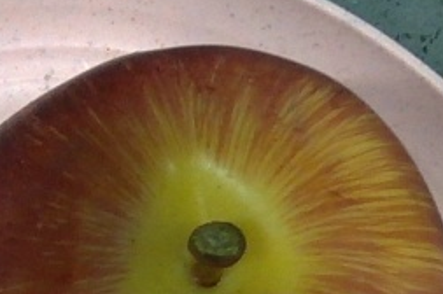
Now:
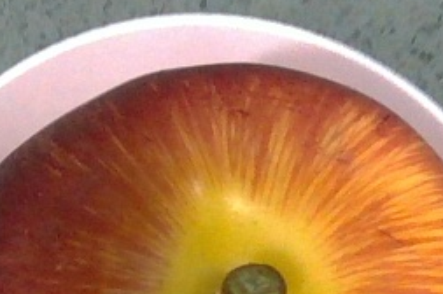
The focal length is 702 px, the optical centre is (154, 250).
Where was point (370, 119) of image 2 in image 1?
moved
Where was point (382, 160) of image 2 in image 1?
moved
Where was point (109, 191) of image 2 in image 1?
moved
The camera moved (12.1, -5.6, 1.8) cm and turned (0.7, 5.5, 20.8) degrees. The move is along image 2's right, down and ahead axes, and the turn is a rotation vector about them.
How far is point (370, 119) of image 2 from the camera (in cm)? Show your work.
In image 1: it moved, so can't triangulate
Depth by eye ~ 8.5 cm
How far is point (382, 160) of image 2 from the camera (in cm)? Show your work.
In image 1: it moved, so can't triangulate
Depth by eye ~ 8.2 cm
